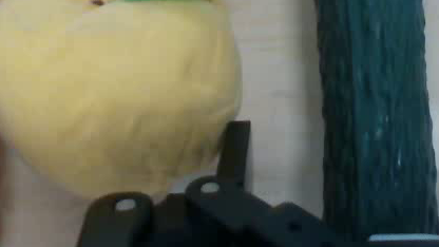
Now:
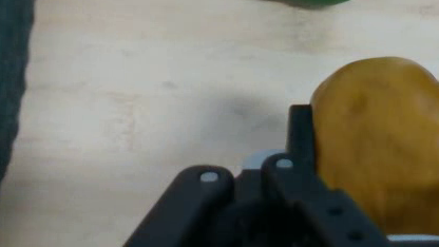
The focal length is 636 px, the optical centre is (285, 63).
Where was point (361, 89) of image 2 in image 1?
out of view
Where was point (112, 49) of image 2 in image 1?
out of view
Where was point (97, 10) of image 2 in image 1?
out of view
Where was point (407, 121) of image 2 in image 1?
out of view
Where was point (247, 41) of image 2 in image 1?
out of view
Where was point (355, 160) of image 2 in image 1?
out of view
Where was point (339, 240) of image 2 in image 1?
on the gripper
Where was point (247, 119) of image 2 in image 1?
out of view
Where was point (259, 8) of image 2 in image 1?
out of view
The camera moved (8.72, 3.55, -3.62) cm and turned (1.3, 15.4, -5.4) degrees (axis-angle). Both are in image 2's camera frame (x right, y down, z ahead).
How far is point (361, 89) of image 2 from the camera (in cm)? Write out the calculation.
In image 1: out of view, so can't triangulate
Depth ≈ 17.4 cm
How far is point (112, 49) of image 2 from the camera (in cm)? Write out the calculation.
In image 1: out of view, so can't triangulate
Depth ≈ 27.2 cm
